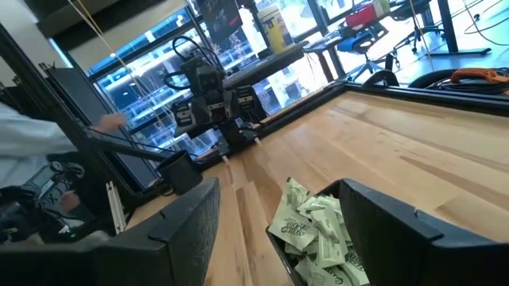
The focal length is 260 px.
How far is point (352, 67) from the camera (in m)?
2.875
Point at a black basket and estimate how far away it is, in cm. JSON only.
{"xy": [290, 261], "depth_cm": 26.4}
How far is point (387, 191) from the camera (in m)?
0.341
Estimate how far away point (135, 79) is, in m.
3.678
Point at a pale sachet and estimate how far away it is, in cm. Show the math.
Pixel: (292, 227)
Edge pixels: (285, 242), (301, 216)
Size in pixels = √((301 − 285)² + (242 − 216)²) = 31 px
Actual size ≈ 3.5 cm
Distance from the camera = focal length × actual size / size in pixels = 260 × 3.5 / 31 = 29.4 cm
